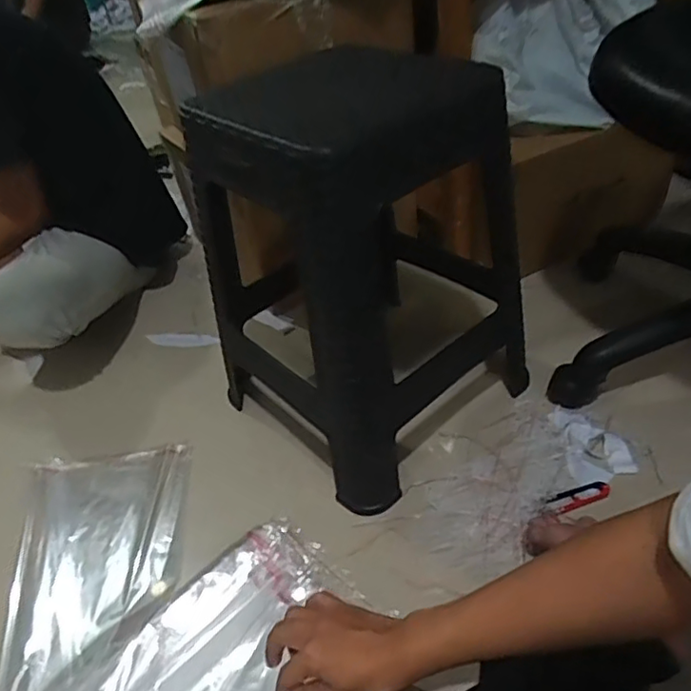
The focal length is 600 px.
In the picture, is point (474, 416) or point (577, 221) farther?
point (577, 221)

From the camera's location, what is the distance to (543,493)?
0.763 m

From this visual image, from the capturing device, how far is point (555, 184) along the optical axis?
96.2 centimetres

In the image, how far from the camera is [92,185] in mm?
1168

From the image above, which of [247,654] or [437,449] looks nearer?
[247,654]

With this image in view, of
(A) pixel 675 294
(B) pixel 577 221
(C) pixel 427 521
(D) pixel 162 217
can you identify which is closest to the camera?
(C) pixel 427 521

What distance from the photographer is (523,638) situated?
1.600ft

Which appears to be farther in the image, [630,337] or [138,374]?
[138,374]

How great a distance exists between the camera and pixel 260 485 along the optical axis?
2.768ft

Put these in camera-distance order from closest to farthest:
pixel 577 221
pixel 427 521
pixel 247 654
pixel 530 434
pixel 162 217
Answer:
1. pixel 247 654
2. pixel 427 521
3. pixel 530 434
4. pixel 577 221
5. pixel 162 217

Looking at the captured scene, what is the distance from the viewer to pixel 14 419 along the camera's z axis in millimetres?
1042

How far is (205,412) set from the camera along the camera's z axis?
0.958m

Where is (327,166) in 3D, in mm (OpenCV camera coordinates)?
(-16, -164, 551)

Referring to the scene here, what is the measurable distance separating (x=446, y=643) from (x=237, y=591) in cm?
29.7

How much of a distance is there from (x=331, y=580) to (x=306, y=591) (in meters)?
0.032

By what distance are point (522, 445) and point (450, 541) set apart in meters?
0.179

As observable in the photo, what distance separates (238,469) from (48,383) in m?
0.424

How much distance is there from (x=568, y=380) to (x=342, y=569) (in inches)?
16.23

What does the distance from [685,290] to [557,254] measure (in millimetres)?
239

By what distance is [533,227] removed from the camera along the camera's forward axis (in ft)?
3.456

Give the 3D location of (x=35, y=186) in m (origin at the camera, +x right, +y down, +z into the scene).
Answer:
(-0.577, -0.297, 1.122)

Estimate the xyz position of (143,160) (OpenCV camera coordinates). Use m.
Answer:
(-0.390, -0.357, 1.161)

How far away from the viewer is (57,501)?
850mm
